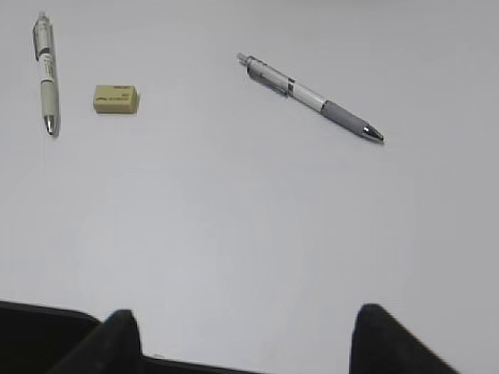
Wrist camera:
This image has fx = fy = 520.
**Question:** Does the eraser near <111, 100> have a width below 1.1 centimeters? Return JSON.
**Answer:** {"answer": false}

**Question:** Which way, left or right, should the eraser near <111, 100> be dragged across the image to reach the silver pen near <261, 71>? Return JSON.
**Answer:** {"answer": "right"}

